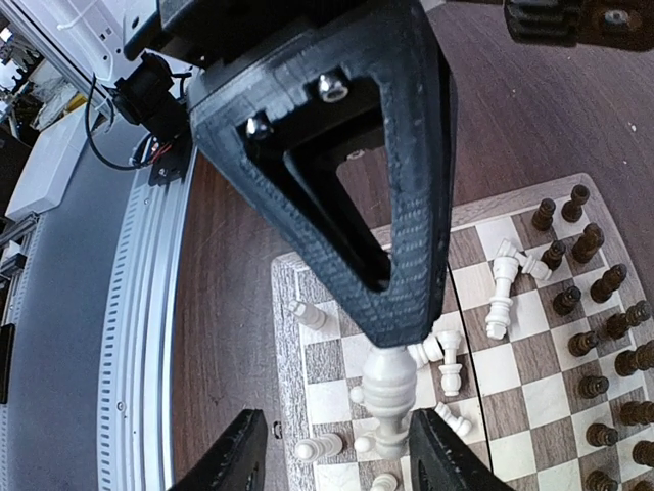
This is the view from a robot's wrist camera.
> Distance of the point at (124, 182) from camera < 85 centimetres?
yes
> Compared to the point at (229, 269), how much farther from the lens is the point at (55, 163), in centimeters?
24.0
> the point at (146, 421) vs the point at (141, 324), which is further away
point at (141, 324)
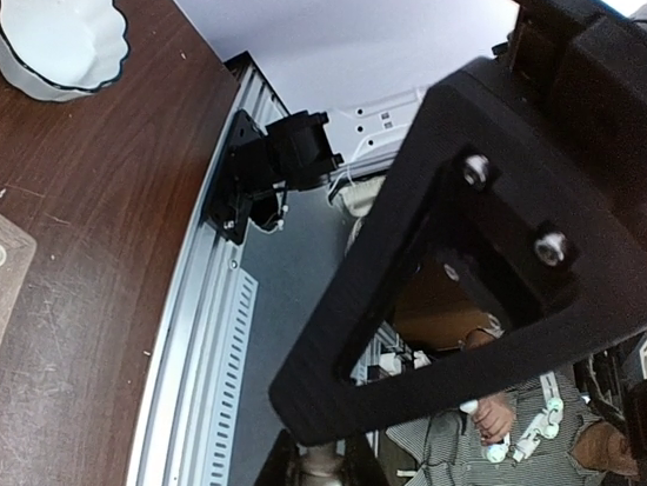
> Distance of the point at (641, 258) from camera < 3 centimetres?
no
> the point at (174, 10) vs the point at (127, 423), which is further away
point at (174, 10)
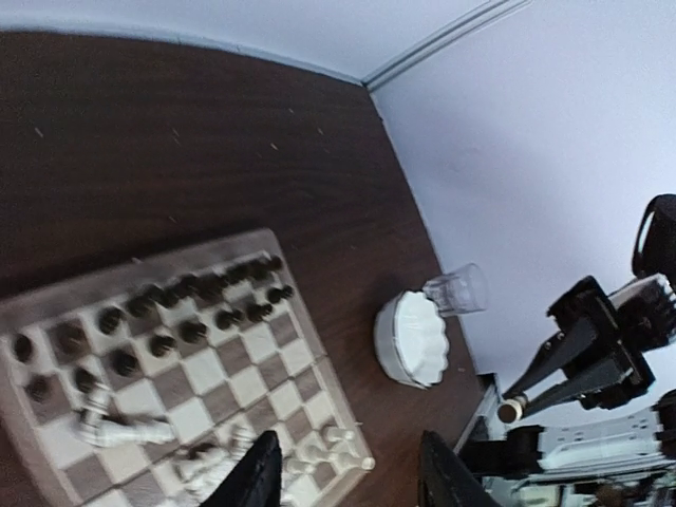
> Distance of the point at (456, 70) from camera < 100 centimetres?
yes
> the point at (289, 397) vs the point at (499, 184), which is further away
point at (499, 184)
